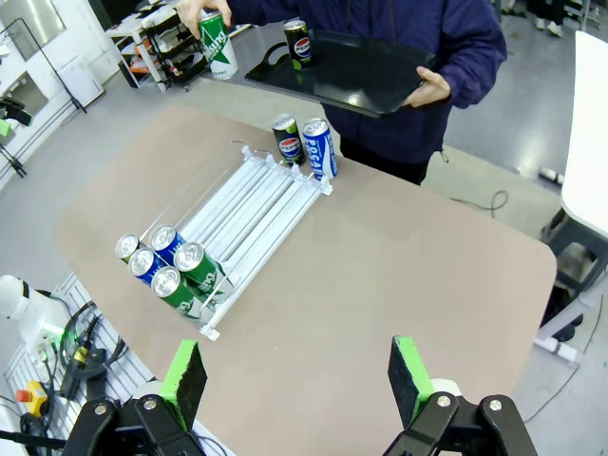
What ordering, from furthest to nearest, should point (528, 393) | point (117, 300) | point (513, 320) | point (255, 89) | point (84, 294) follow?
point (255, 89), point (528, 393), point (84, 294), point (117, 300), point (513, 320)

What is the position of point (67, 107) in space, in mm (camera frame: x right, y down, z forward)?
(-2841, -1549, 3234)

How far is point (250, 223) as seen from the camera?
0.692 meters

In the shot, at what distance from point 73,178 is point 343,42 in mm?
2830

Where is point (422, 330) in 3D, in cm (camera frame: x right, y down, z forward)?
(18.7, 14.9, 51.6)

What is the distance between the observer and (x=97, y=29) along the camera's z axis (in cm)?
301.0

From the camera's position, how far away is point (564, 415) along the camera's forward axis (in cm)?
105.0

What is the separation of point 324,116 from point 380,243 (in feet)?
5.798

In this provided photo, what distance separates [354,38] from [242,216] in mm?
442

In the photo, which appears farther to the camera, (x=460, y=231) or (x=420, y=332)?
(x=460, y=231)

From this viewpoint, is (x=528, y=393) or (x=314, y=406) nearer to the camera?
(x=314, y=406)

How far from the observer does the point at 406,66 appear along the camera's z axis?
0.555 metres

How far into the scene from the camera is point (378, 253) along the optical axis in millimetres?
604

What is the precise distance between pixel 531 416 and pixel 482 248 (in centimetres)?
112.8

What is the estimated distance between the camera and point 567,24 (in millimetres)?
2552

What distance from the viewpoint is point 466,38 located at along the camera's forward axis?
0.561 m

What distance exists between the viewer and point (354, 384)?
494mm

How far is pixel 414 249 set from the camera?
59.4 cm

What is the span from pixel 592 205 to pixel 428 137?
0.441 m

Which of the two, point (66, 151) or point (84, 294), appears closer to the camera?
point (84, 294)

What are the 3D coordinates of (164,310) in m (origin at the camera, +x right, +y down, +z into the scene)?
(-0.277, 0.144, 0.633)

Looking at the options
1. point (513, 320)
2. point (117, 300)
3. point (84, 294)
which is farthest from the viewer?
point (84, 294)

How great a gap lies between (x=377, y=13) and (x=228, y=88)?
2306mm
